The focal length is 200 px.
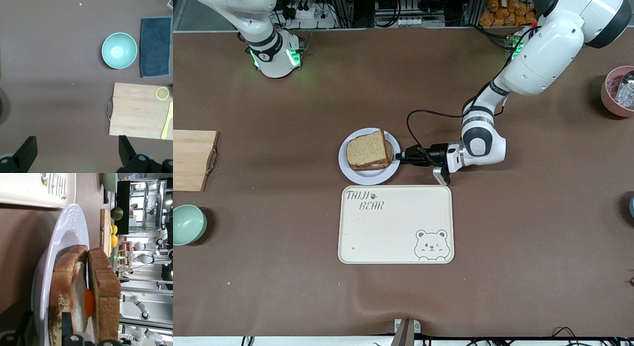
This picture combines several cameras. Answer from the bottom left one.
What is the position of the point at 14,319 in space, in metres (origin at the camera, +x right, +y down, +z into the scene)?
(-0.064, 0.054, 0.170)

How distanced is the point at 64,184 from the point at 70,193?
2.3 centimetres

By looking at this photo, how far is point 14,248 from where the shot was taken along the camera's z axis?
6.48 inches

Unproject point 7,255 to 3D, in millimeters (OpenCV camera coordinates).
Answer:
(-64, -3, 154)

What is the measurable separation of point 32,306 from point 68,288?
0.164ft

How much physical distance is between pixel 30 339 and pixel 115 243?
1029mm

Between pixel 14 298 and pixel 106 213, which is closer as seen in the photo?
pixel 14 298

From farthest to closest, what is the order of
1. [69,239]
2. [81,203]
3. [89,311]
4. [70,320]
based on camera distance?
[81,203]
[69,239]
[89,311]
[70,320]

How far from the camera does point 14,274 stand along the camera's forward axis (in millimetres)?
167

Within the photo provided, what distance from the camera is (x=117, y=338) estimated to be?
186 millimetres

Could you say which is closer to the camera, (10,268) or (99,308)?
(10,268)

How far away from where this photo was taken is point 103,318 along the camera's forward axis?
7.13 inches

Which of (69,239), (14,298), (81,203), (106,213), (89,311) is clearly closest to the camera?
(14,298)

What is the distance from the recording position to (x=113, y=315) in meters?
0.180

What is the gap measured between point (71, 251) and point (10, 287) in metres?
0.096

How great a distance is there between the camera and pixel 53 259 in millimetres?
173

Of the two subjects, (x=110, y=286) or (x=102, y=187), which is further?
(x=102, y=187)

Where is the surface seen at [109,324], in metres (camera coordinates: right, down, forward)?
(0.020, 0.058, 0.182)

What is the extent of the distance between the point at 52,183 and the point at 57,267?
0.387 feet

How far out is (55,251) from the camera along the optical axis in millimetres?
177

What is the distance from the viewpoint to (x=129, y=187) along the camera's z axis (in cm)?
173.6

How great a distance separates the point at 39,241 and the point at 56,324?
9.4 cm

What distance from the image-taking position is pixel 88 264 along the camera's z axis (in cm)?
24.9
